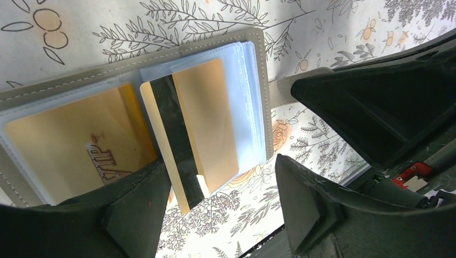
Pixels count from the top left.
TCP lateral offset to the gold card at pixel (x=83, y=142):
Left: 0.068 m
